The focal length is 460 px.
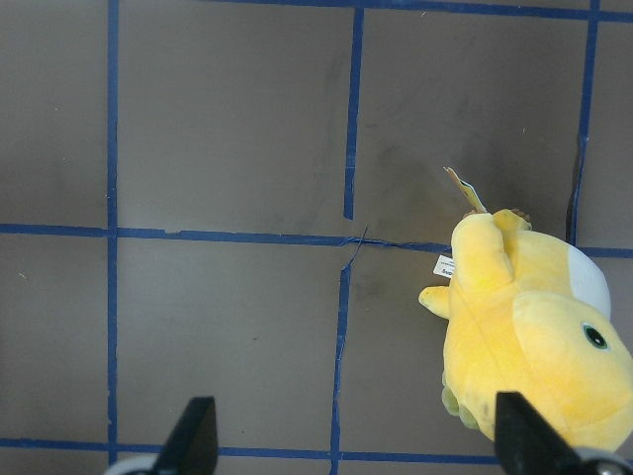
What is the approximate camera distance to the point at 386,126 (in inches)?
18.28

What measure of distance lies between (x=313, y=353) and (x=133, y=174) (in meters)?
0.26

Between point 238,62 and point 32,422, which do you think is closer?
point 238,62

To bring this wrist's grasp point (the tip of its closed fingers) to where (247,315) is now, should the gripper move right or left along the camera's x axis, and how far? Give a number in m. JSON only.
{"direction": "left", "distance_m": 0.086}

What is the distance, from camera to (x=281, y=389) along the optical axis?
49.2 centimetres

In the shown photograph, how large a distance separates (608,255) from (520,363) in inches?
10.14

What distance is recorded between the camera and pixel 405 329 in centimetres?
48.6

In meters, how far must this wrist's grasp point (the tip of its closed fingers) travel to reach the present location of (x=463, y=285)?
0.22

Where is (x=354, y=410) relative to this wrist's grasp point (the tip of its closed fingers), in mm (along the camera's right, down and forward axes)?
(27, 127, 335)

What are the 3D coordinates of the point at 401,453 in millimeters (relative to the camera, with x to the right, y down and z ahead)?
(91, 234, 501)

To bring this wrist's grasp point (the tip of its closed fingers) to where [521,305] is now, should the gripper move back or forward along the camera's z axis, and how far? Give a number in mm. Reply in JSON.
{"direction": "forward", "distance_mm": 150}

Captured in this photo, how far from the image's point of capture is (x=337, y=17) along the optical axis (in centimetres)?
45.4

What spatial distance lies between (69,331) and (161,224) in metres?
0.15

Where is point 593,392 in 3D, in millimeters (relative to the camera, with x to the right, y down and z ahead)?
(167, 93, 277)

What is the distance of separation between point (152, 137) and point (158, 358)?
0.763 ft

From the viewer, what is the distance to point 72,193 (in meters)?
0.47

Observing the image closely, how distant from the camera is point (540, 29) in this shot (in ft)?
1.50

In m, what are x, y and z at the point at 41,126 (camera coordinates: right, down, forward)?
(-0.281, -0.115, 0.464)

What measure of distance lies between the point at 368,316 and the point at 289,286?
0.09 m

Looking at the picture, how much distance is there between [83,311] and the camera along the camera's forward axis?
0.48 meters

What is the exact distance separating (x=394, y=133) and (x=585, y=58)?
0.20 metres

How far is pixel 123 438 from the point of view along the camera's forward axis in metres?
0.50

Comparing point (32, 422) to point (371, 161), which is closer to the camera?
point (371, 161)

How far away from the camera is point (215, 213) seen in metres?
0.47

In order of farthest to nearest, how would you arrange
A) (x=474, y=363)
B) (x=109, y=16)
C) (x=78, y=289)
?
(x=78, y=289), (x=109, y=16), (x=474, y=363)

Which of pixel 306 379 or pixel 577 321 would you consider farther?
pixel 306 379

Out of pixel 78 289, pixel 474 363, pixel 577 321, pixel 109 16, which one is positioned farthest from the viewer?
pixel 78 289
